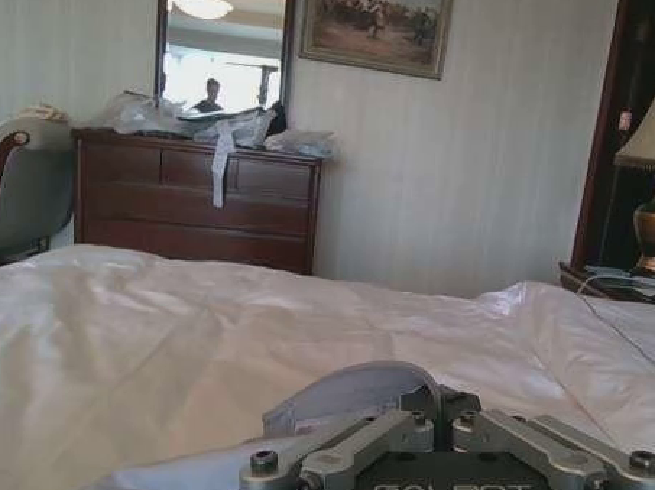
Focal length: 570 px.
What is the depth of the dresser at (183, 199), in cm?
271.5
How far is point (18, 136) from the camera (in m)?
2.394
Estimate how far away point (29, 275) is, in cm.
110.4
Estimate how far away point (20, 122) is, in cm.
241.7
